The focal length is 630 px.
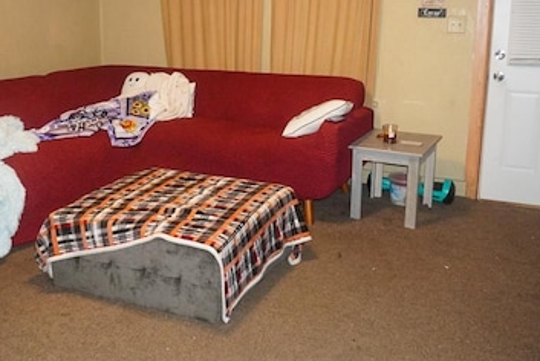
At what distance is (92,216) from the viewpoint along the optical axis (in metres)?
2.79

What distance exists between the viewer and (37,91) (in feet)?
13.9

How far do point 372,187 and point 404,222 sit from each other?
1.84 ft

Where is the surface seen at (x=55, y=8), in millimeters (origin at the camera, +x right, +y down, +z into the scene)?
(-1703, -1367, 4804)

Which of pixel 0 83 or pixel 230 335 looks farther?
pixel 0 83

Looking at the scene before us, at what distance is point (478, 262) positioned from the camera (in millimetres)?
3448

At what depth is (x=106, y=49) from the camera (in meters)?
5.40

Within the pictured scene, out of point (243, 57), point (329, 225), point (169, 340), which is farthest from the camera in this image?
point (243, 57)

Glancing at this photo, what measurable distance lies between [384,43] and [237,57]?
1126mm

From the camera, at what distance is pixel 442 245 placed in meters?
3.68

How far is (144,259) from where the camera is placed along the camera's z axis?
107 inches

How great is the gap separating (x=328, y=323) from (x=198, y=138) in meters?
1.74

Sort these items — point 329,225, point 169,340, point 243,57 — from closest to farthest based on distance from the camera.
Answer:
point 169,340
point 329,225
point 243,57

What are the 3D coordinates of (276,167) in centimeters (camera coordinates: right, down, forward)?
(3, -8, 391)

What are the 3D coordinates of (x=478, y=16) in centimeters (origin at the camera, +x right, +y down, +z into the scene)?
(139, -110, 426)

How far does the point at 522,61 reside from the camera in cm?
426

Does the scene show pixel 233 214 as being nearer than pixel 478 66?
Yes

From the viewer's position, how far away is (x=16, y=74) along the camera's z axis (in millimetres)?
4547

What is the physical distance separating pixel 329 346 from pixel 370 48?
2570 millimetres

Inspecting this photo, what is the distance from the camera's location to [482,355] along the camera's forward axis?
8.40 ft

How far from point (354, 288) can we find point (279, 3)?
2446mm

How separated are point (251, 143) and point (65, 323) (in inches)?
67.9

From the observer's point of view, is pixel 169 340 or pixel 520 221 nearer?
pixel 169 340
